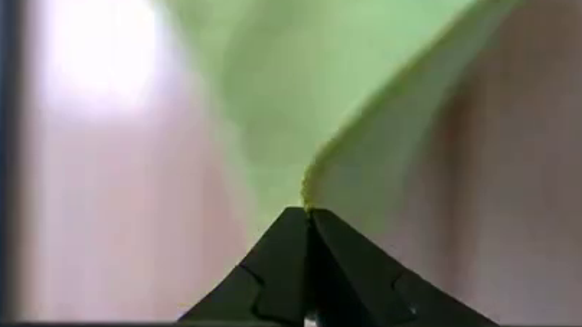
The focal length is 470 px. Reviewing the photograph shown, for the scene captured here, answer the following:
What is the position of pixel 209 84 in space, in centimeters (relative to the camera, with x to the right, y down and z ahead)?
(-5.2, -5.0, 29.4)

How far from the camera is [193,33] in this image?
301 millimetres

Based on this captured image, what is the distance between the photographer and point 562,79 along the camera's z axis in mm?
198

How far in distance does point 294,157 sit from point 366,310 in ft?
0.655

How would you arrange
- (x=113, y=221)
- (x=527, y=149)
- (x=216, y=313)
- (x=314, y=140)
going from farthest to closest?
(x=113, y=221) > (x=314, y=140) > (x=527, y=149) > (x=216, y=313)

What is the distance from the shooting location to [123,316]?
13.14 inches

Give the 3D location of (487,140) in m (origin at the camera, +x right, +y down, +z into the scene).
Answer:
(0.089, -0.010, 0.213)

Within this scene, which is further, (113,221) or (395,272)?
(113,221)

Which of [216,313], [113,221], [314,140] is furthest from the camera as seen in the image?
[113,221]

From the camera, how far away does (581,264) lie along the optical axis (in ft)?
0.645

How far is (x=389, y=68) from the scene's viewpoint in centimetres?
23.6

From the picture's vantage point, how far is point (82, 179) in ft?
1.179

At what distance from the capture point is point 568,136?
7.78 inches

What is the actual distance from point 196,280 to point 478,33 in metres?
0.214

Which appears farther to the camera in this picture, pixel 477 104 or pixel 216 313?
pixel 477 104

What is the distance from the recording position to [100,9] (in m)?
0.349

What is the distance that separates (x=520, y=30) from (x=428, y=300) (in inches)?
7.05

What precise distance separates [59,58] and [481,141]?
33.0 cm

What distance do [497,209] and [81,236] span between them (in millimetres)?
299

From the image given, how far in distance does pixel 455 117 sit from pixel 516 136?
2.7 cm

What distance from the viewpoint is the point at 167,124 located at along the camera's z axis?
0.312 metres

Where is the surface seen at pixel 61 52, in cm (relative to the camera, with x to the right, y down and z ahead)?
(-19.0, -9.1, 37.3)
